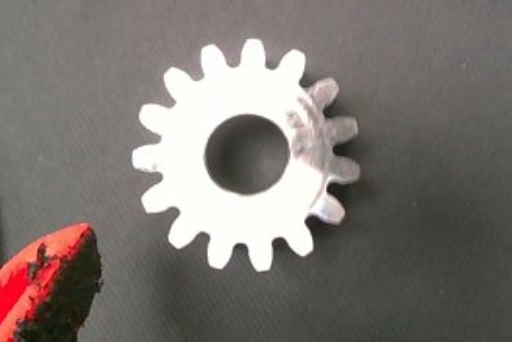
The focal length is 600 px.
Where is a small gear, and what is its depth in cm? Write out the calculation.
Location: (230, 92)
Edge pixels: (133, 155), (337, 155)
Apparent size = 337 - 133 = 204 px
Real size ≈ 3.9 cm
Depth = focal length * real size / apparent size = 600 * 3.9 / 204 = 11.5 cm
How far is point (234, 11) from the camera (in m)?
0.140
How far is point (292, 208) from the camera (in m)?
0.111
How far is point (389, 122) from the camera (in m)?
0.138
